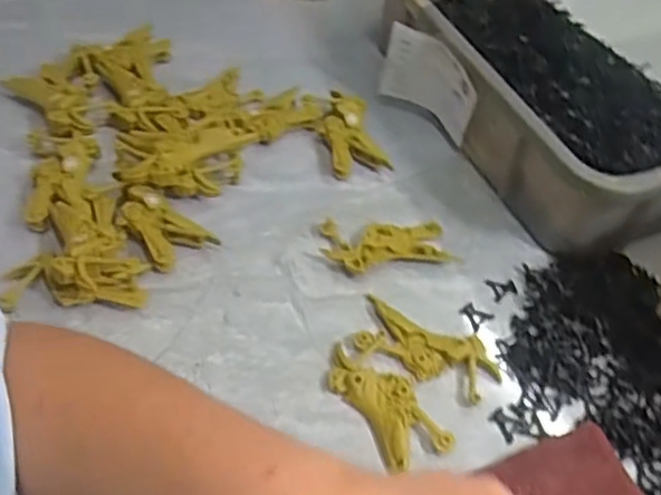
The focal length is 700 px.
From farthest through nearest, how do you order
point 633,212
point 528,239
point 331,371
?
point 528,239 > point 633,212 > point 331,371

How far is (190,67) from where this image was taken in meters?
0.71

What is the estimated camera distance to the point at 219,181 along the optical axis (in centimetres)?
57.7

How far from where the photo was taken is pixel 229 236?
55.5 cm

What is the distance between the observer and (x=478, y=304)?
520 mm

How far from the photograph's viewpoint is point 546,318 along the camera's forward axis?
1.651 ft

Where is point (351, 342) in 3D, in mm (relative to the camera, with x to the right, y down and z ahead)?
(14, 66, 484)

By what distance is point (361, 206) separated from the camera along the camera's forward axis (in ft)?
1.87

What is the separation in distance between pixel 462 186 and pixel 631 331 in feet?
0.61

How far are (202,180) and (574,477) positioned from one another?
0.35 m

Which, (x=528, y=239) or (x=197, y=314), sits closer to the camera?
(x=197, y=314)

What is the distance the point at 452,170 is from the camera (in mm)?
621

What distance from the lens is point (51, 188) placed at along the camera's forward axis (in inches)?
21.22

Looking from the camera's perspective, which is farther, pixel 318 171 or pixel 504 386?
pixel 318 171

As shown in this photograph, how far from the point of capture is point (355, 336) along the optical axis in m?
0.48

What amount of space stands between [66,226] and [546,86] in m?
0.46

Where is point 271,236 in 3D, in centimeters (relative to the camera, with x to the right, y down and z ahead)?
(-4.6, -0.8, 54.6)

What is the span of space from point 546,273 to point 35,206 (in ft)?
1.29

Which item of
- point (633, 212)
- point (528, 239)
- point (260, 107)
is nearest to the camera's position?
point (633, 212)

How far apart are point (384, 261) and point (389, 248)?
1.3cm

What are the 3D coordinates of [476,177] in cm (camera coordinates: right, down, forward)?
(12.8, -6.1, 61.3)

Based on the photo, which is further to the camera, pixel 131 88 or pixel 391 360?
pixel 131 88

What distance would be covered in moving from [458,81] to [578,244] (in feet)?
0.55
